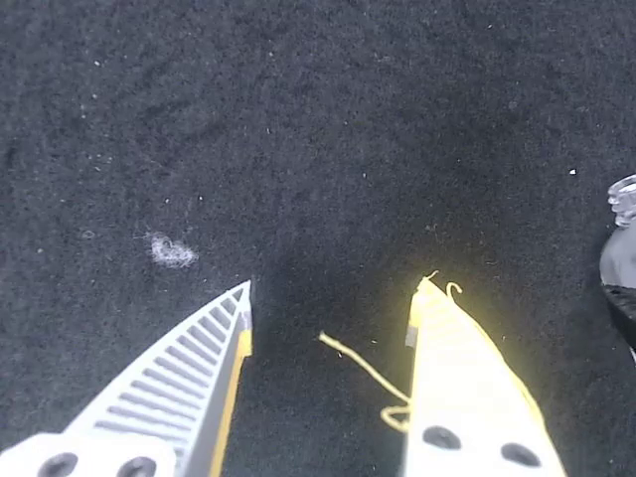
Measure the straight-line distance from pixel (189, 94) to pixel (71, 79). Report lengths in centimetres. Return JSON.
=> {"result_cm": 3.5}
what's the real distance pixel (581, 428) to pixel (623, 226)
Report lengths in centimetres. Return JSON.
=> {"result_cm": 7.6}
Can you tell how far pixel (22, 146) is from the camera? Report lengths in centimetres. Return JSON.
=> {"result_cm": 13.6}
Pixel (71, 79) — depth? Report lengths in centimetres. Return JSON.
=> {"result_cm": 13.9}
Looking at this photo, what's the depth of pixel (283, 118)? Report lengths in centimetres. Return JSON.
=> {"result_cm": 14.9}
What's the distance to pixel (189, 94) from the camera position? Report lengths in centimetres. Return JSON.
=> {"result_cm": 14.4}
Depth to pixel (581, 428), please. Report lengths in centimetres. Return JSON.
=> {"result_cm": 16.6}
